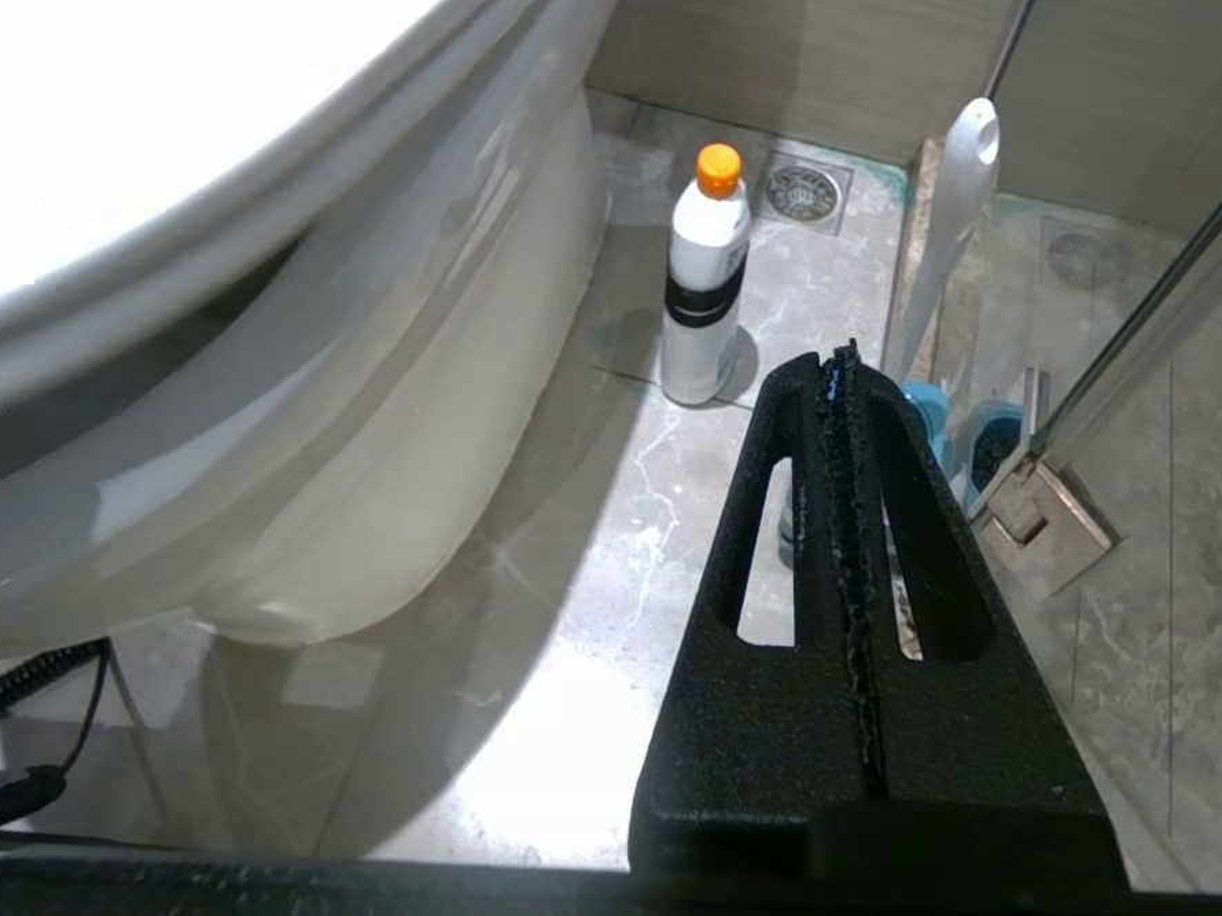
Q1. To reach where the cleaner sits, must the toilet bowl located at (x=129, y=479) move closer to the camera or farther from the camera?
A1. farther

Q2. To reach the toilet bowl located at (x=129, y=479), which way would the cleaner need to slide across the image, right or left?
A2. left

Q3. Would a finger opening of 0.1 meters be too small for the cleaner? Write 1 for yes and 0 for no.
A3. 0

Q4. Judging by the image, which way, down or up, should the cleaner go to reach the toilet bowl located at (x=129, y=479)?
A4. down

